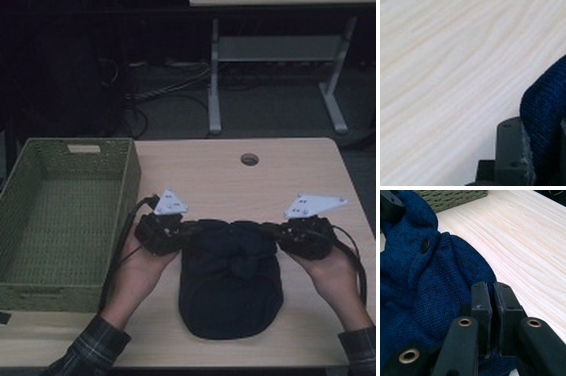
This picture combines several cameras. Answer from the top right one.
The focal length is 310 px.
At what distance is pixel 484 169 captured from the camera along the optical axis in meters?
0.090

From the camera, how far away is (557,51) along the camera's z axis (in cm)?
29.6

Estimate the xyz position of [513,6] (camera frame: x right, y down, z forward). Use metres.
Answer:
(0.045, -0.093, 0.344)

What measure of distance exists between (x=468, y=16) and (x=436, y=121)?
0.441 feet

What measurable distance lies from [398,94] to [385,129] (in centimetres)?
3.5

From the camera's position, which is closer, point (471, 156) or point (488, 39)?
point (471, 156)

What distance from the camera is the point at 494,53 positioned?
29.9cm

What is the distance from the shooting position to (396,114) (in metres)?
0.263

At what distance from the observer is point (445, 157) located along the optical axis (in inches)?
9.17

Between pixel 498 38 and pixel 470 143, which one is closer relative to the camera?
pixel 470 143

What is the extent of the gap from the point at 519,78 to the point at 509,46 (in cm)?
4.2

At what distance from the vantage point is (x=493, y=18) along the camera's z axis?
33.3 centimetres

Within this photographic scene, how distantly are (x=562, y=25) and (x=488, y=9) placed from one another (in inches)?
3.15

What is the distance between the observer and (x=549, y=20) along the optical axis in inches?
12.81

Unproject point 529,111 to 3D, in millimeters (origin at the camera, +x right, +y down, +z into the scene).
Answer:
(17, 6, 94)

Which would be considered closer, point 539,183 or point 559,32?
point 539,183

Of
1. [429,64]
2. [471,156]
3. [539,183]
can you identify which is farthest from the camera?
[429,64]

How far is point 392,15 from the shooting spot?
34.7cm

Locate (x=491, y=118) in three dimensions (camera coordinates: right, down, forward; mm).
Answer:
(16, 21, 252)

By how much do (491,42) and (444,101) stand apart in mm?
82

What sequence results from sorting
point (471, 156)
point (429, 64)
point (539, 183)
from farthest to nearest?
point (429, 64)
point (471, 156)
point (539, 183)

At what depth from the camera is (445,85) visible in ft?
0.915
